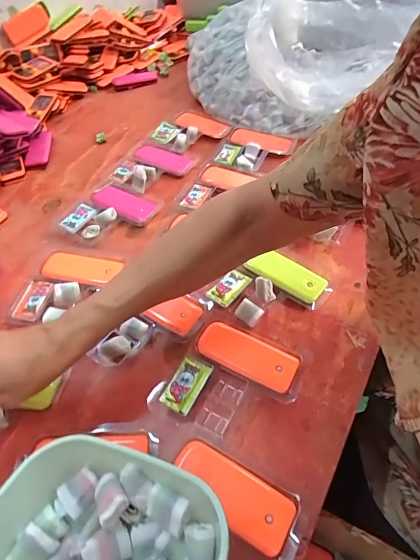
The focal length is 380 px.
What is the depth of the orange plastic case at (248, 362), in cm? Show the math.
Opposite edges: (201, 334), (294, 378)
Real span ~ 10.8 cm
Span in pixels = sqrt((294 - 201)**2 + (378 - 334)**2) = 103 px
Distance from the camera = focal length * real span / span in pixels = 380 * 10.8 / 103 = 39.8 cm
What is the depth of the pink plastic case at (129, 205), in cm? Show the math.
Opposite edges: (95, 191), (152, 217)
Real span ~ 9.7 cm
Span in pixels = sqrt((152 - 95)**2 + (217 - 191)**2) = 63 px
Distance from the camera = focal length * real span / span in pixels = 380 * 9.7 / 63 = 58.5 cm
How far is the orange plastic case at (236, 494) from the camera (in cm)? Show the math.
Opposite edges: (174, 459), (289, 534)
Real span ~ 11.5 cm
Span in pixels = sqrt((289 - 174)**2 + (534 - 459)**2) = 137 px
Distance from the camera = focal length * real span / span in pixels = 380 * 11.5 / 137 = 31.9 cm
